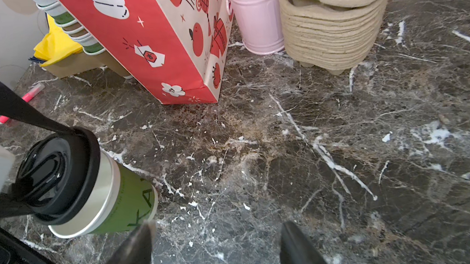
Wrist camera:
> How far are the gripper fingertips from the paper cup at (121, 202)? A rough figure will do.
0.19 meters
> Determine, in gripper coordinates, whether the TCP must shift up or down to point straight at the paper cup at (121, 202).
down
